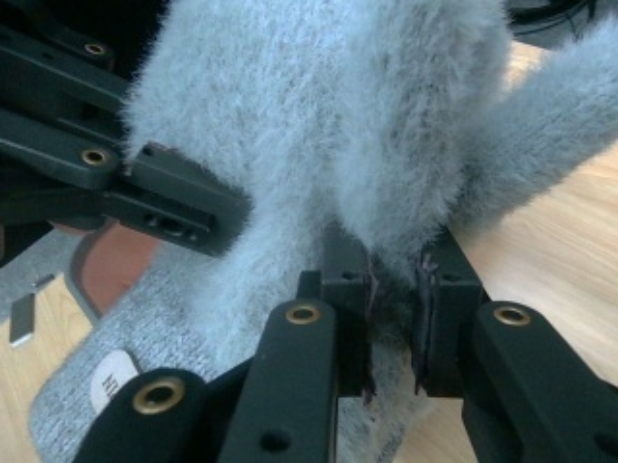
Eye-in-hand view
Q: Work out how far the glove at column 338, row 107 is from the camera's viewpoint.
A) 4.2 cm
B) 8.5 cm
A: B)
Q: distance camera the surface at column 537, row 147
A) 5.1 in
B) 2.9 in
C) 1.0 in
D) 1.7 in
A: B)
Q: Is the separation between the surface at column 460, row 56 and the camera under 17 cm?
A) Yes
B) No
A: A)
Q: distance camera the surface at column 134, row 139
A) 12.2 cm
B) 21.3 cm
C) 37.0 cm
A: A)
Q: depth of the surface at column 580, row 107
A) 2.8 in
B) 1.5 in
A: A)
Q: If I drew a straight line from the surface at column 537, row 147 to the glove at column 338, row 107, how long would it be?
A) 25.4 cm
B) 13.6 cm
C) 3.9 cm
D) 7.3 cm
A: C)
